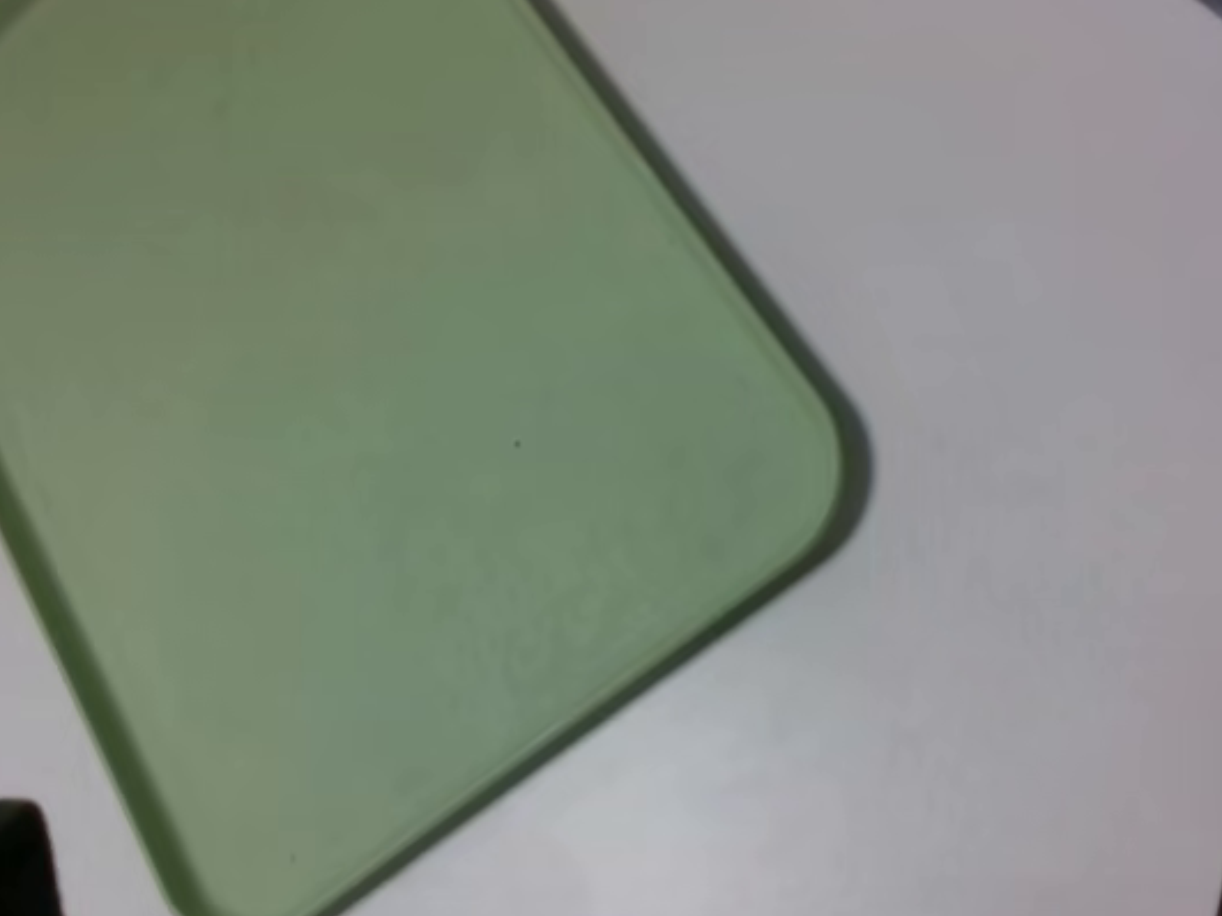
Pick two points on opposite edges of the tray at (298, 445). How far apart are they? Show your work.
Physical size ≈ 27.2 cm
Opposite edges: (16, 562), (634, 113)
Size in the image = √((634 - 16)² + (562 - 113)²) = 764 px
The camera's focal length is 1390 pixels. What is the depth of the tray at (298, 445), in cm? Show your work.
Depth = focal length · physical size / size in the image = 1390 · 27.2 / 764 = 49.5 cm
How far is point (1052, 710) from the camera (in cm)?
37.4
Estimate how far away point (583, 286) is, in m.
0.44
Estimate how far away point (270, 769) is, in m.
0.46
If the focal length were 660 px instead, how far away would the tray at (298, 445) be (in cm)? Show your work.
Depth = focal length · physical size / size in the image = 660 · 27.2 / 764 = 23.5 cm
